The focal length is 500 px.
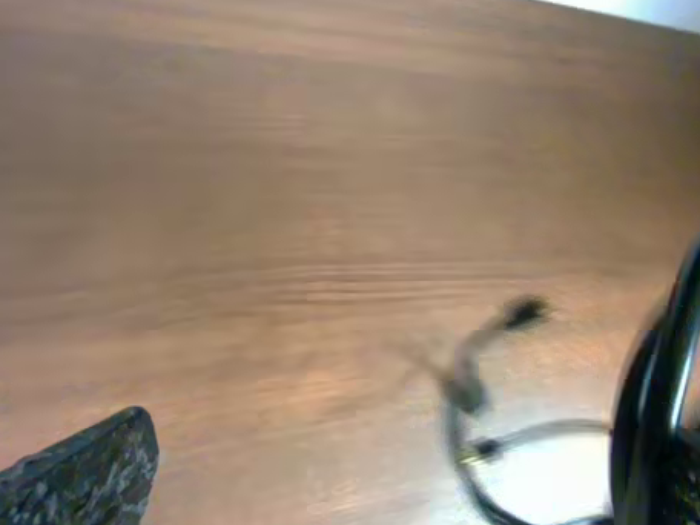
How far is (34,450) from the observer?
0.374 meters

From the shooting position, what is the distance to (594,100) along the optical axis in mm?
669

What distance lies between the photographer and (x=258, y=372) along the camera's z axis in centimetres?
43.2

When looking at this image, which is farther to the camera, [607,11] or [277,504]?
[607,11]

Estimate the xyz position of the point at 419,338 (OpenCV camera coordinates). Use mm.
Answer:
(69, 74, 484)

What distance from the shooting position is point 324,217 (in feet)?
1.615

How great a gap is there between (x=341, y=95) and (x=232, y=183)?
16.0 cm

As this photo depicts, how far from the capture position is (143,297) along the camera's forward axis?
425 mm

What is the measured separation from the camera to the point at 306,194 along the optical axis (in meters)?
0.494

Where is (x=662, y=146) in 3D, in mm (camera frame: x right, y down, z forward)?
(462, -172, 687)

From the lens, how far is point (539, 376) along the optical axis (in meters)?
0.510

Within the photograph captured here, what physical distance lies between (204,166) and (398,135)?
207 mm

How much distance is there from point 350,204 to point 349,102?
12.1 cm

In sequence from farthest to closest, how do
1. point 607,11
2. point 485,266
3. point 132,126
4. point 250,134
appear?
point 607,11
point 485,266
point 250,134
point 132,126

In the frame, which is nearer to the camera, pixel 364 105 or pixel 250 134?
pixel 250 134

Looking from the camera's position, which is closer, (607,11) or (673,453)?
(673,453)

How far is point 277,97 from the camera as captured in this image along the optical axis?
1.697 ft

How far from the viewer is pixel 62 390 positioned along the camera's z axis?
39.0 cm

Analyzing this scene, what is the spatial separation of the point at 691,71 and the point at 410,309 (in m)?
0.687

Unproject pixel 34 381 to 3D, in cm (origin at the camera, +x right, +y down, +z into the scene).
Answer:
(-22.7, 8.6, 38.7)

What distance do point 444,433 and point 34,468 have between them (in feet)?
1.421

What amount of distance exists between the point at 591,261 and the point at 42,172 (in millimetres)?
566

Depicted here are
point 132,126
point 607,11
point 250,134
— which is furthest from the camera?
point 607,11
